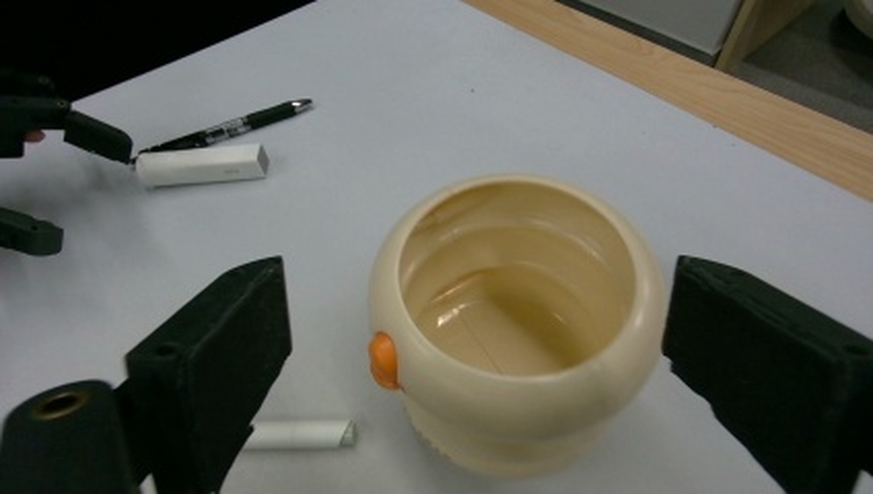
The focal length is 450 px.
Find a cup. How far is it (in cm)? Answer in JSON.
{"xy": [519, 293], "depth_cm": 21.1}
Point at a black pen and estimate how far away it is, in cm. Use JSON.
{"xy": [235, 128], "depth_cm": 35.5}
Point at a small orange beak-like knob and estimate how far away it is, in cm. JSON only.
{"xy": [383, 353], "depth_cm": 13.9}
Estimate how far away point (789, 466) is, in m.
0.07
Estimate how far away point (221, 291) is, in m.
0.08
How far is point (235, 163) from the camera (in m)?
0.31
